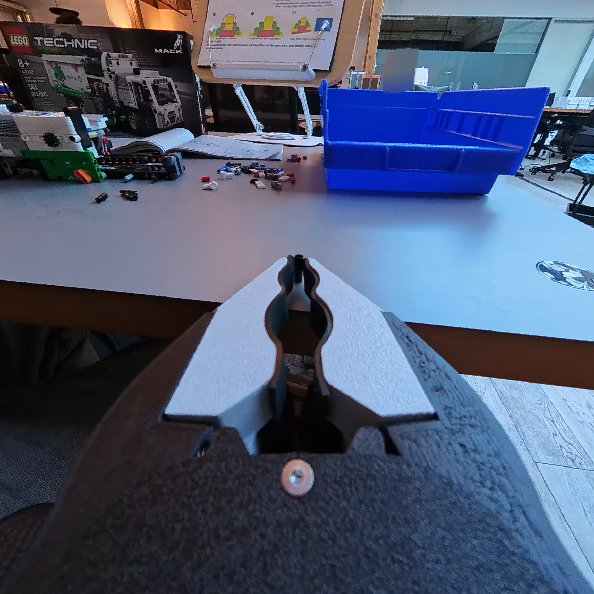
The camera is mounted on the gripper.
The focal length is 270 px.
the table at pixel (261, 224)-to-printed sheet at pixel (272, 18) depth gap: 0.28 m
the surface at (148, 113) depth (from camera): 0.61 m
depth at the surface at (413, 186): 0.31 m
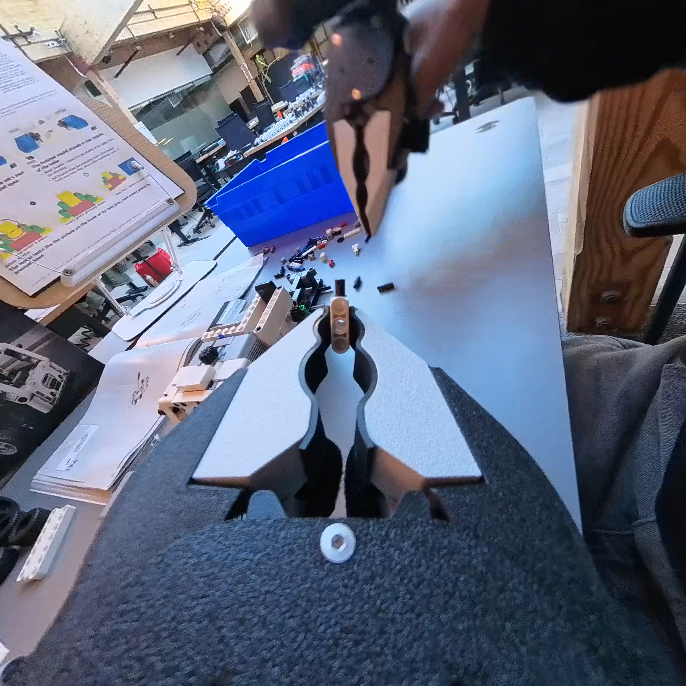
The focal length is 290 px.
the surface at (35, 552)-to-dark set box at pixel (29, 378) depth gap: 0.15 m
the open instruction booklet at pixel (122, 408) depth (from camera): 0.35 m
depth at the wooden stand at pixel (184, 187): 0.53 m
